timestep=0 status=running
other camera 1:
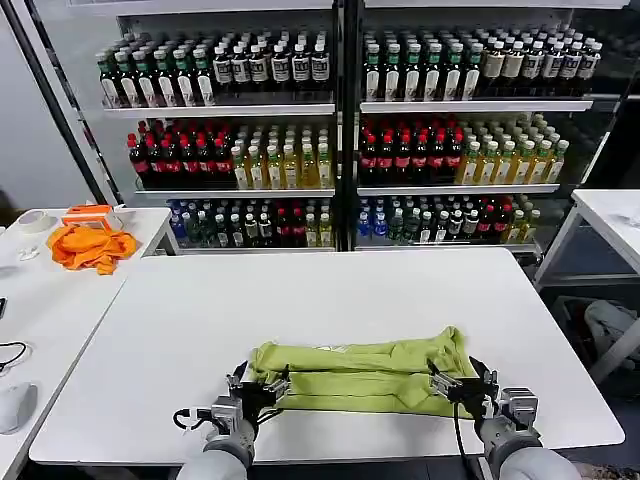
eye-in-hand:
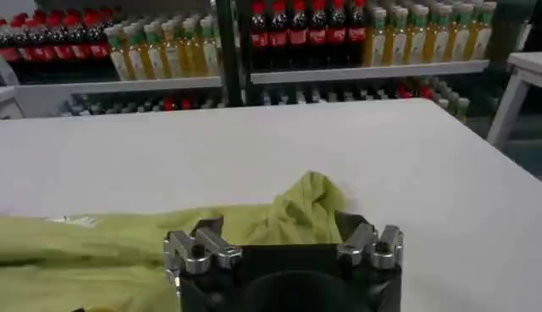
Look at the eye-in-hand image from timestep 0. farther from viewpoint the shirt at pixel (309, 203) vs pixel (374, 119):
pixel (374, 119)
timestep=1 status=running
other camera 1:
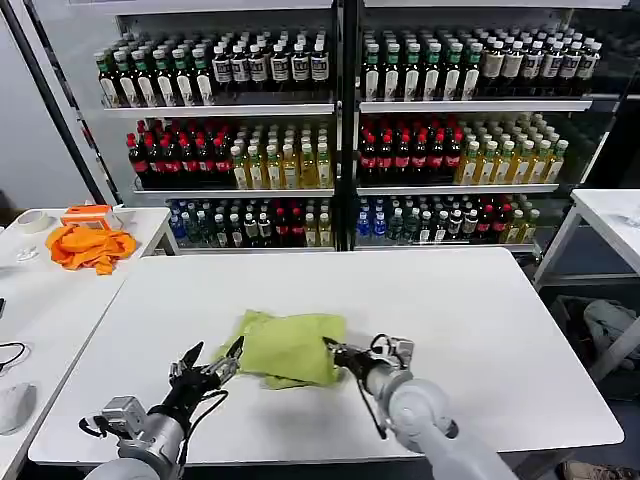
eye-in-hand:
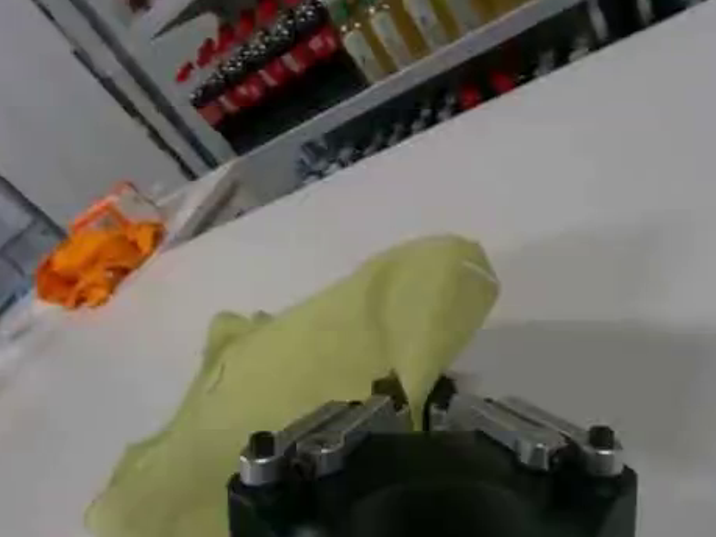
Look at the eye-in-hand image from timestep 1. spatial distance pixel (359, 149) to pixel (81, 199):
2.009 metres
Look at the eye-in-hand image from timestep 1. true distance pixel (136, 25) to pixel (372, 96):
0.557 metres
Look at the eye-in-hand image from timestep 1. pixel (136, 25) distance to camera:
1.180 metres
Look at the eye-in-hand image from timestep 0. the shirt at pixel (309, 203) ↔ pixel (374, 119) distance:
0.299 metres
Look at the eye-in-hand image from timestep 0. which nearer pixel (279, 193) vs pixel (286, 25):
pixel (279, 193)
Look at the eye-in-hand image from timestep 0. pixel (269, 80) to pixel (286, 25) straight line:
0.204 metres
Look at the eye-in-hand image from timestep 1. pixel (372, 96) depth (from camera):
1.062 metres
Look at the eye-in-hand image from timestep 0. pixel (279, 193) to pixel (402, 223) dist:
0.152 metres
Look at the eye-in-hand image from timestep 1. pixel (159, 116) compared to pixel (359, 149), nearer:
pixel (359, 149)
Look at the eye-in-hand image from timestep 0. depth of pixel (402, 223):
0.318 metres
